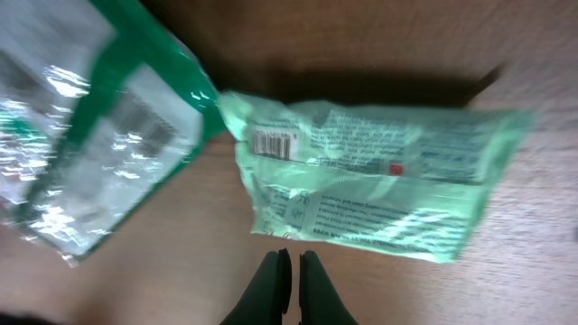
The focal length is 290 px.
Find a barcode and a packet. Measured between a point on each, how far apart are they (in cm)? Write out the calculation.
Barcode: at (272, 143), depth ~ 13.8 cm
Packet: at (370, 177), depth ~ 12.3 cm
Gap in the image plane ~ 4.5 cm
Depth gap = 13.8 - 12.3 = 1.5 cm
Total distance = sqrt(gap in the image plane**2 + depth gap**2) = sqrt(4.5**2 + 1.5**2) = 4.7 cm
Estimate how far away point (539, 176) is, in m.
0.137
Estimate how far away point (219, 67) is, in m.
0.155
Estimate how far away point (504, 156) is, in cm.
10.9
